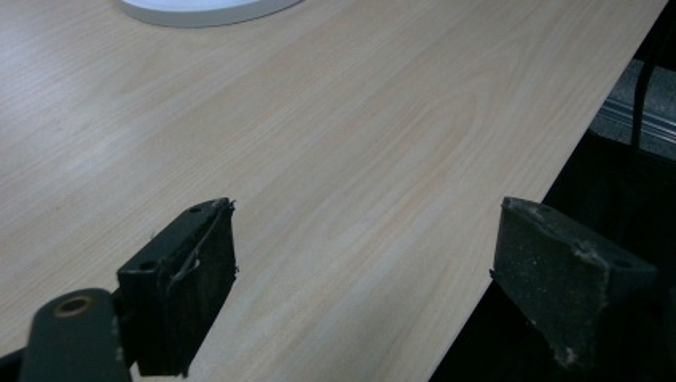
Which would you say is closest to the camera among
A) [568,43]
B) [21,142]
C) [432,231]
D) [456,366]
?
[456,366]

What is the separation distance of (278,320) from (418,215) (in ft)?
0.256

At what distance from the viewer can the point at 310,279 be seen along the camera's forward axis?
0.148m

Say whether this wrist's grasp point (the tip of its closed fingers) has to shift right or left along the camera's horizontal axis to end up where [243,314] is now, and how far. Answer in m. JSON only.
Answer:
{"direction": "left", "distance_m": 0.048}

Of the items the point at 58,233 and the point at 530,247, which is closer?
the point at 530,247

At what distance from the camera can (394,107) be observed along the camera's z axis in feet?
0.681

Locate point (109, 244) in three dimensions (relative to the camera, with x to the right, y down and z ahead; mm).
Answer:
(-107, 25, 161)

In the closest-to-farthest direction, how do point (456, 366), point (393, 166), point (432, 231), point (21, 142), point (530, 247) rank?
point (530, 247) < point (456, 366) < point (432, 231) < point (393, 166) < point (21, 142)

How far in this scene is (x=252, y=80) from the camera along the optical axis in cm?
22.7

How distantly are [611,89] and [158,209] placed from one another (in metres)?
0.274

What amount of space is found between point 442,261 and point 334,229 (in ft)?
0.164

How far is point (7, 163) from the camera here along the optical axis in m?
0.194

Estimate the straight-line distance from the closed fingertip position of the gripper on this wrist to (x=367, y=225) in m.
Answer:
0.049

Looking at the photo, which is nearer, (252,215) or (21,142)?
(252,215)

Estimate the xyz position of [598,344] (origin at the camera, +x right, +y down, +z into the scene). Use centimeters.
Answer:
(4.9, 2.9, 6.5)

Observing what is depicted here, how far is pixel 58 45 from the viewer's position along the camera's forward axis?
26.2 cm

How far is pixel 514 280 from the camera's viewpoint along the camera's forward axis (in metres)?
0.088

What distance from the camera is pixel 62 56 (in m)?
0.254

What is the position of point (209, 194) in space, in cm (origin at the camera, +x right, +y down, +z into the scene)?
(-6.5, 0.2, 17.5)

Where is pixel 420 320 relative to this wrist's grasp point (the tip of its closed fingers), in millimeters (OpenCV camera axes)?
(23, 44, 23)

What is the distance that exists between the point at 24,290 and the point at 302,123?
15.2 cm

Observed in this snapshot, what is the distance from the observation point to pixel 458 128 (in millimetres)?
196

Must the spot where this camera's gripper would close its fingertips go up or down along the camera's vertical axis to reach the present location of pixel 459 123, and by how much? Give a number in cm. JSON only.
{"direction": "up", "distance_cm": 4.6}

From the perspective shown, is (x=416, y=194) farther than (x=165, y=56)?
No

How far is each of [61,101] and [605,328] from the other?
0.293 meters

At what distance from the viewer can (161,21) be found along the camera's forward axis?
27.0 centimetres

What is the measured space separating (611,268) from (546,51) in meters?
0.225
